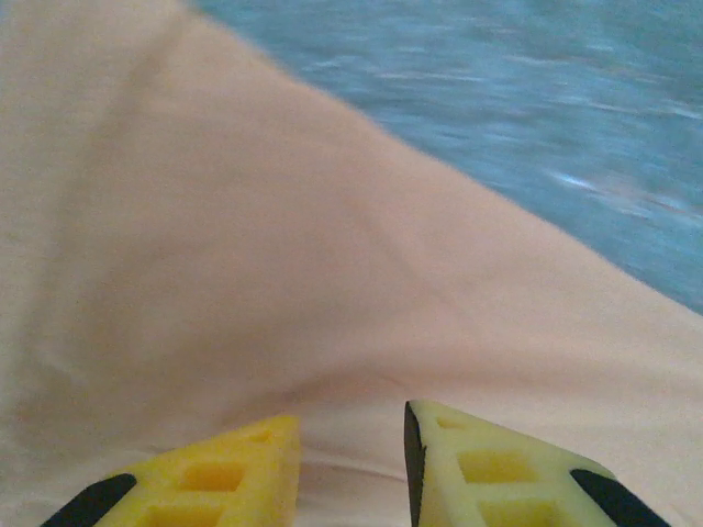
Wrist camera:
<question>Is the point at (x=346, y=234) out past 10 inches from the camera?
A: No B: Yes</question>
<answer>A: No</answer>
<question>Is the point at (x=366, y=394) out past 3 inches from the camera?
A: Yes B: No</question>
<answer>A: Yes</answer>
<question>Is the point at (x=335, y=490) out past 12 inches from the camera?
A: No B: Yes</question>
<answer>A: No</answer>
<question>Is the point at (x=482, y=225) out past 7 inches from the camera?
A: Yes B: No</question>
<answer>B: No</answer>
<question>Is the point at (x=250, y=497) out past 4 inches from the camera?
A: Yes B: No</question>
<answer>B: No</answer>
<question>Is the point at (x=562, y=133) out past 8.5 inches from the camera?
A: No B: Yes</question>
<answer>A: No</answer>
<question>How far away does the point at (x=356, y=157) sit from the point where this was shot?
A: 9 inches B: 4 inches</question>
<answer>B: 4 inches</answer>
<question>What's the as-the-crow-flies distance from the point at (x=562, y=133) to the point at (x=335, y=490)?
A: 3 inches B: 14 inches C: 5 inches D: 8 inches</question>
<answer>C: 5 inches</answer>
